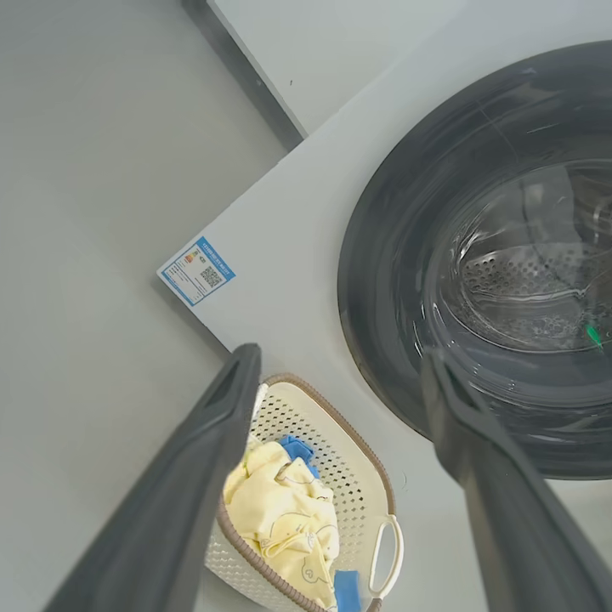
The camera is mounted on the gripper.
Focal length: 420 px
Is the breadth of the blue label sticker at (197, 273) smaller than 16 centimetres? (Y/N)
Y.

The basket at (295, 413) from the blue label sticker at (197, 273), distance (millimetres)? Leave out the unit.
239

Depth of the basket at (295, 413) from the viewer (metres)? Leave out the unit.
0.599

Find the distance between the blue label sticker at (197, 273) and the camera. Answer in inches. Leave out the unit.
22.7

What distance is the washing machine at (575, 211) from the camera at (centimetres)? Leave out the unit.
44.1

